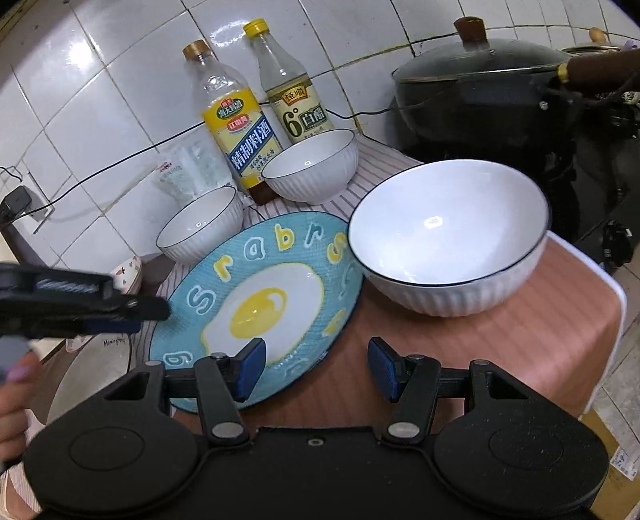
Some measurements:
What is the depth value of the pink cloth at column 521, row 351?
5.4 inches

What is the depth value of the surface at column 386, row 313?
7.9 inches

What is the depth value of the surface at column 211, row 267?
11.7 inches

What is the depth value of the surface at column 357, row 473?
1.8 inches

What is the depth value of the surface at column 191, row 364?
8.8 inches

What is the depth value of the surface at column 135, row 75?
12.0 inches

